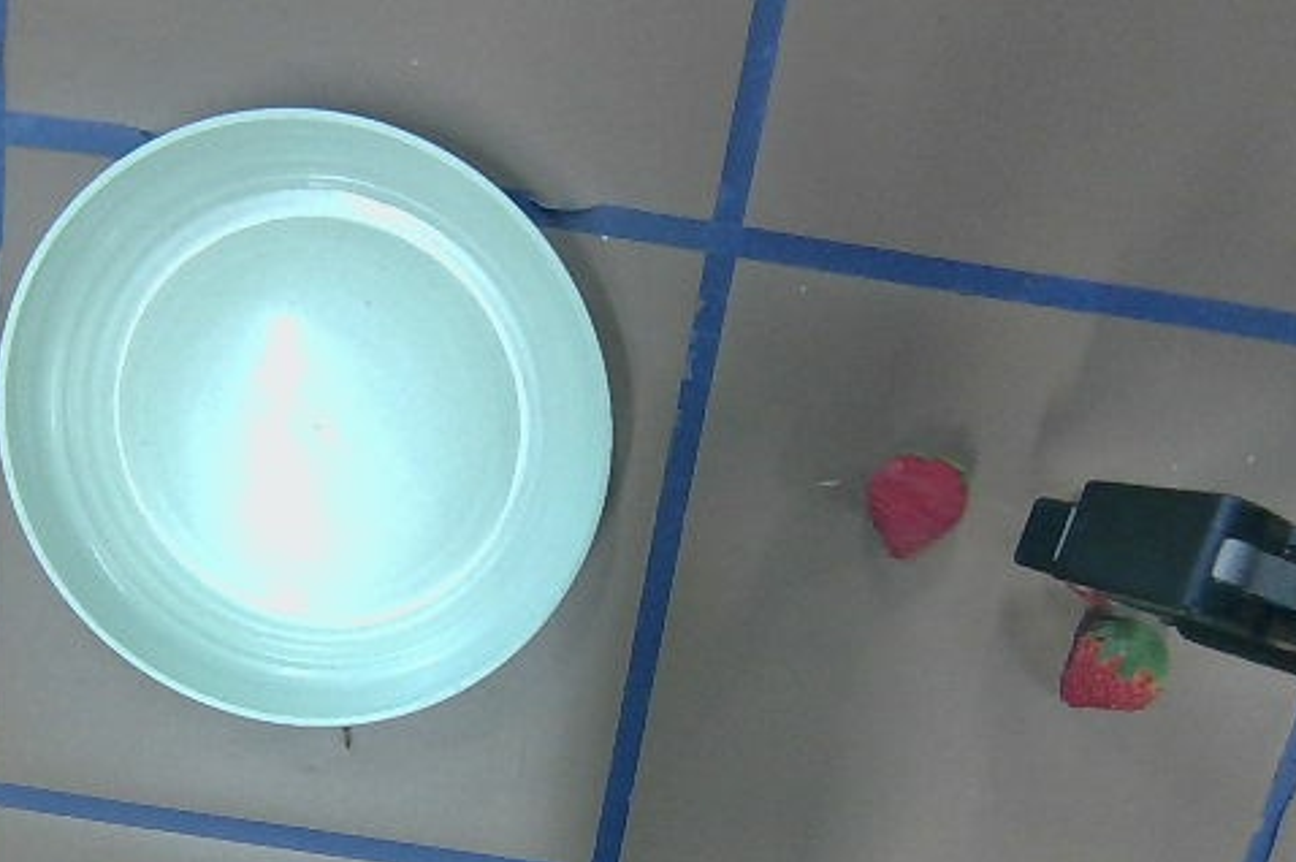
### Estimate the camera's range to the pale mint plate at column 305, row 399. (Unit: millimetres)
419 millimetres

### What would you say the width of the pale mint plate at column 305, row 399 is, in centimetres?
19.4 centimetres

